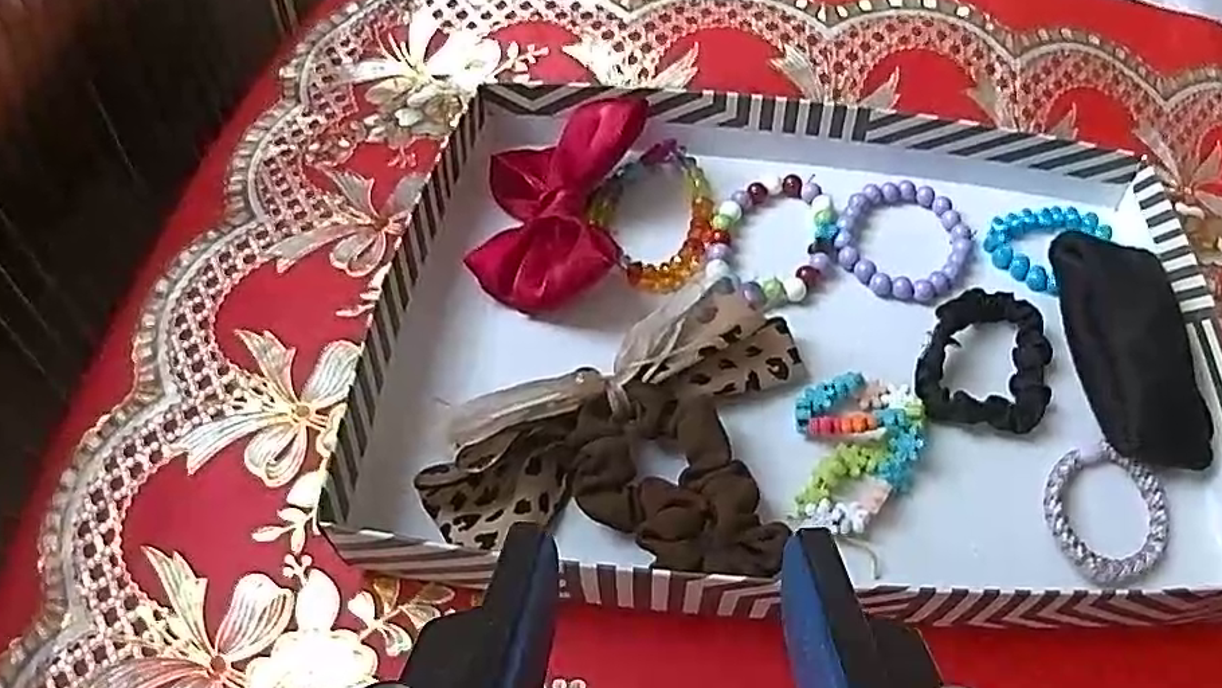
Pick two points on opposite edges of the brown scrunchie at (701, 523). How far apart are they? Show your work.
Actual size: about 4.5 cm
Opposite edges: (613, 529), (733, 457)
Size in the image = sqrt((733 - 613)^2 + (529 - 457)^2) = 140 px
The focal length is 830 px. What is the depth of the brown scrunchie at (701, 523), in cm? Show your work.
Depth = focal length * actual size / size in the image = 830 * 4.5 / 140 = 26.7 cm
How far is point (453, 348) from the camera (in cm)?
31.2
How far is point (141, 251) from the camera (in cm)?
49.2
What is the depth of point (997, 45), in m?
0.414
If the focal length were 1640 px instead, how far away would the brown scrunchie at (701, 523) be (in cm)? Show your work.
Depth = focal length * actual size / size in the image = 1640 * 4.5 / 140 = 52.7 cm
